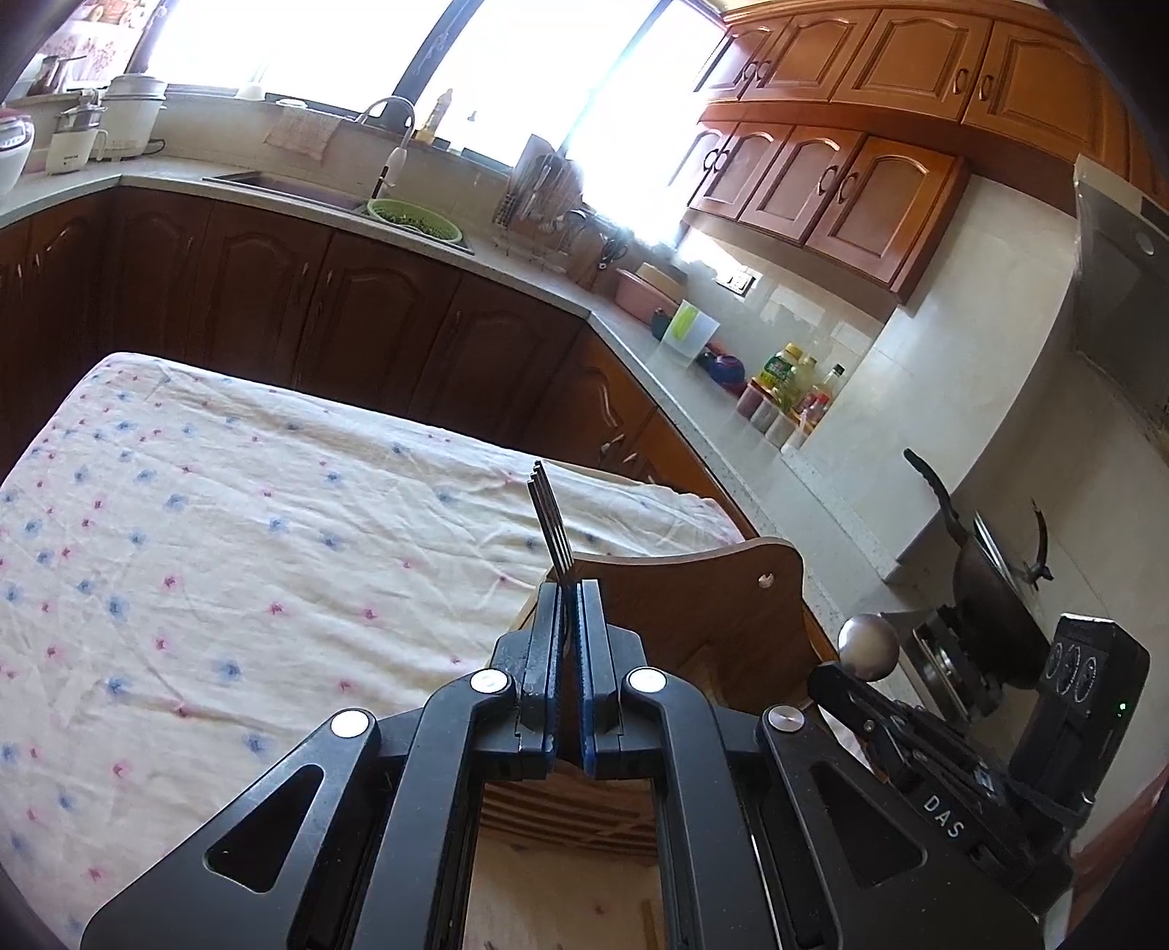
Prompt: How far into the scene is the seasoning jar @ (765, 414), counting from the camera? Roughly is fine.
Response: 1.00 metres

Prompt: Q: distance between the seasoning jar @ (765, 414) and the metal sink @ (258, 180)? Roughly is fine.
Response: 1.59 metres

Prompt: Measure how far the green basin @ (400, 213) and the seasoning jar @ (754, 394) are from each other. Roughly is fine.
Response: 1.06 metres

